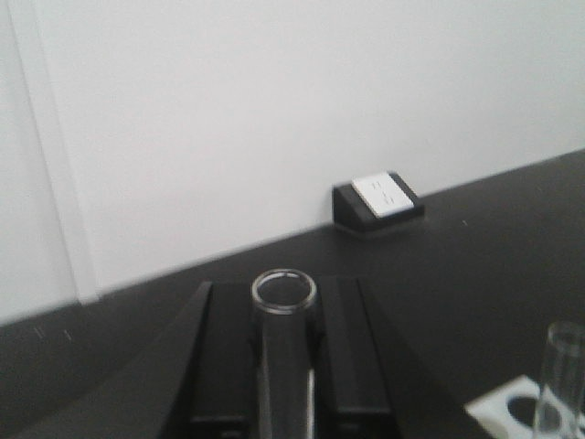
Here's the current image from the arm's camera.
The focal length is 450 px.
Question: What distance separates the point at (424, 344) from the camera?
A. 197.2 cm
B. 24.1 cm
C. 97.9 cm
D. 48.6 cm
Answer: D.

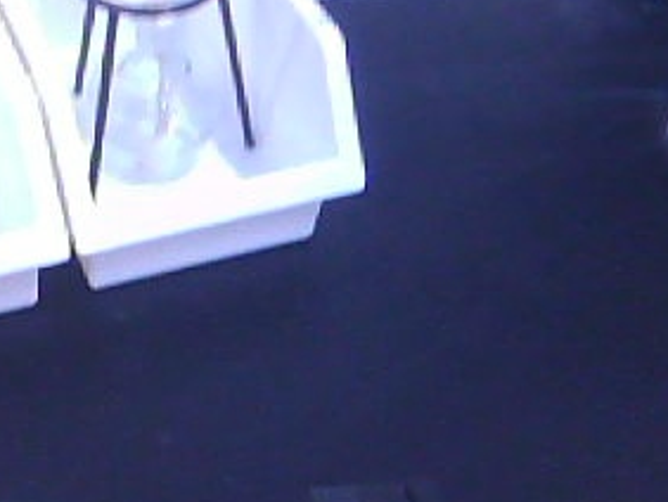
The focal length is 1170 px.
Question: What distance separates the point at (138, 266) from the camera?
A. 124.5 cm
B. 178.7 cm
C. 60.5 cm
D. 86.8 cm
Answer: C.

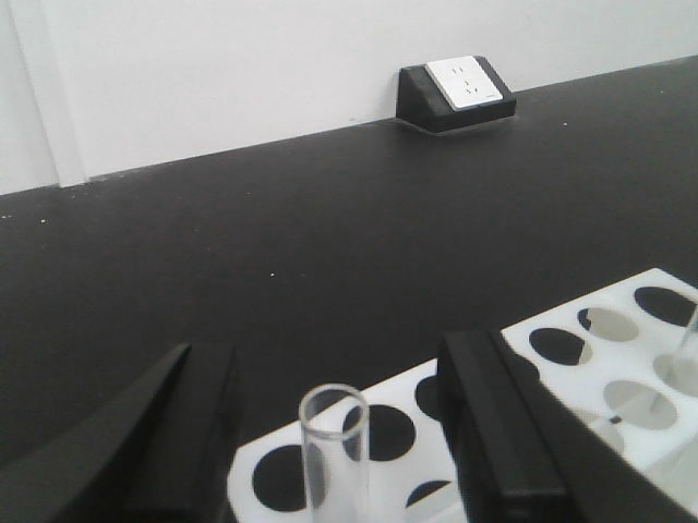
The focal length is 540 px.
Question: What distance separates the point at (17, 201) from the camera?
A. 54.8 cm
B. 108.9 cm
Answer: A.

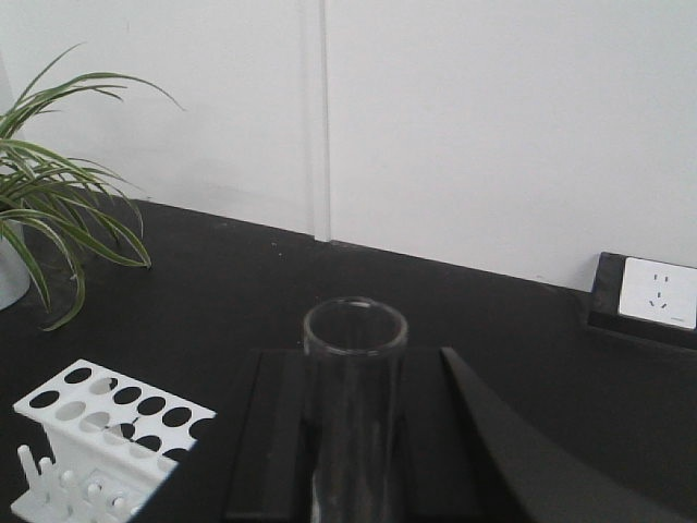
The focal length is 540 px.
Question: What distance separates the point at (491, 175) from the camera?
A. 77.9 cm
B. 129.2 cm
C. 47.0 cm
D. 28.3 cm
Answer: A.

